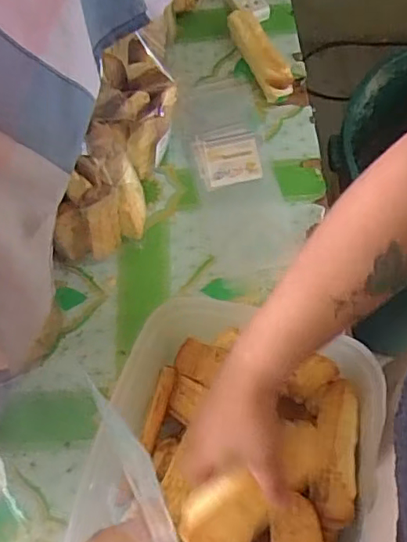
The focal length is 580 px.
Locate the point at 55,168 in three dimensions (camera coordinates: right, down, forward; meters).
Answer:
(-0.129, -0.090, 0.500)

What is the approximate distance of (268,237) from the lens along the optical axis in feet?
2.386

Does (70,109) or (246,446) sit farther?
(70,109)

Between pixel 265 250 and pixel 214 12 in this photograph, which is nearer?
pixel 265 250

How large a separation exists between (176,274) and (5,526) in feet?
1.084

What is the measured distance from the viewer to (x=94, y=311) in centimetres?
70.9

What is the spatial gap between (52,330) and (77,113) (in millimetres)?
268

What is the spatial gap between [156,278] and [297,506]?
0.318m

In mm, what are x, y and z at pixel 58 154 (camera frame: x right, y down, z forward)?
(-127, -102, 499)

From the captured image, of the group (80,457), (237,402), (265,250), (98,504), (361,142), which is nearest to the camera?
(237,402)

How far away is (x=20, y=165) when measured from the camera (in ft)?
1.573

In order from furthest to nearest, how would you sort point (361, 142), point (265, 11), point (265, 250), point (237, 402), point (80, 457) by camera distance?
point (361, 142) > point (265, 11) > point (265, 250) > point (80, 457) > point (237, 402)

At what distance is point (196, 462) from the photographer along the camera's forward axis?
1.495ft

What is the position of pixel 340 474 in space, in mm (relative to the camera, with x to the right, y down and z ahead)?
(126, 186, 546)

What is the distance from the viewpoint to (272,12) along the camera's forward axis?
2.774 feet

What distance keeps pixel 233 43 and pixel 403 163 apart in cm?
55.2

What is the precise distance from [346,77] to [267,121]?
0.817 metres

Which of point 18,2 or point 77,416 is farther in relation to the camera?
point 77,416

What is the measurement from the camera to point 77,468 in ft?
2.112

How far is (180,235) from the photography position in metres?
0.739

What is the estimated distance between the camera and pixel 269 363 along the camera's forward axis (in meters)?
0.410

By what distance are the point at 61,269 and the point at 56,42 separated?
0.308 metres

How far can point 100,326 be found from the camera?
701 mm
